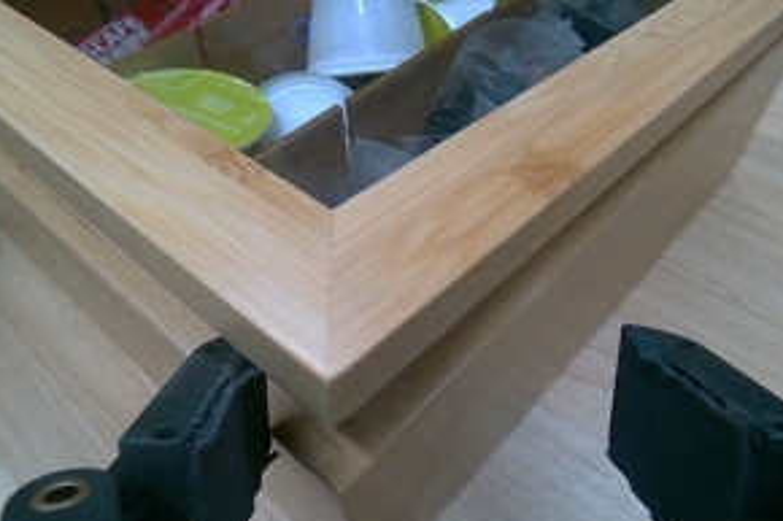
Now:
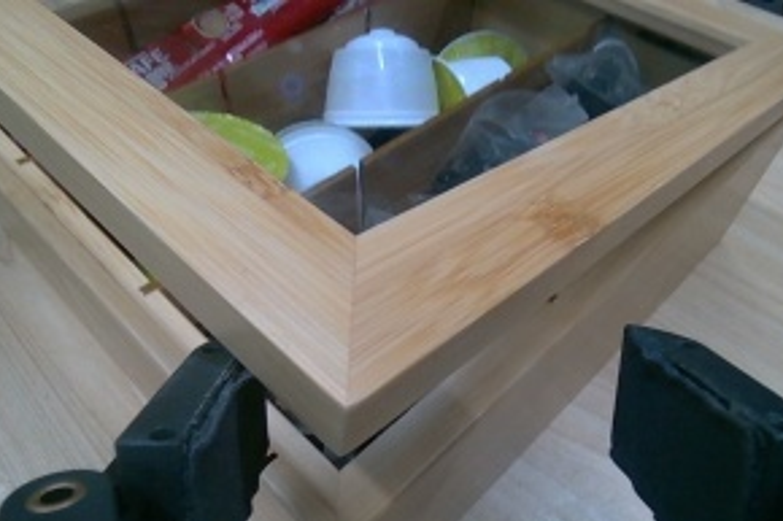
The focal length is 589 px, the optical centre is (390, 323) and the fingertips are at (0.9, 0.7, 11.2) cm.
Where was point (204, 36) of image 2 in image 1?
out of view
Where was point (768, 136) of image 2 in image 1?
[758, 63]
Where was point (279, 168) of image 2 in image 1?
[261, 119]
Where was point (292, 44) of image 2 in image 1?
out of view
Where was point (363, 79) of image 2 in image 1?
[344, 26]
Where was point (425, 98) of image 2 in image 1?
[410, 38]
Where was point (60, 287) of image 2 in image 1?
[50, 268]
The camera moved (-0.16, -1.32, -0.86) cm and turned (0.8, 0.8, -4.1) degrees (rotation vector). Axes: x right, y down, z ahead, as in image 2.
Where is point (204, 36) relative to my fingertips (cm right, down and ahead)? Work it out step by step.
In image 1: out of view, so can't triangulate
Depth ≈ 24.3 cm
Right of the camera ≈ -7.7 cm
Down from the camera ≈ -12.0 cm
Offset = (right, down, depth) − fingertips = (-7.7, -12.0, 24.3) − (0.9, 0.7, 11.2) = (-8.6, -12.7, 13.1) cm
Between the fingers? no
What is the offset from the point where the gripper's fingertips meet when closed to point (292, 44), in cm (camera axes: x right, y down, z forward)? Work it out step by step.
In image 1: out of view, so can't triangulate
Depth ≈ 21.7 cm
Right of the camera = (x − centre x) × depth / focal length = (292 − 390) × 21.7 / 589 = -3.6 cm
Down from the camera = (y − centre y) × depth / focal length = (44 − 323) × 21.7 / 589 = -10.3 cm
Offset = (right, down, depth) − fingertips = (-3.6, -10.3, 21.7) − (0.9, 0.7, 11.2) = (-4.5, -11.0, 10.5) cm
Between the fingers? no
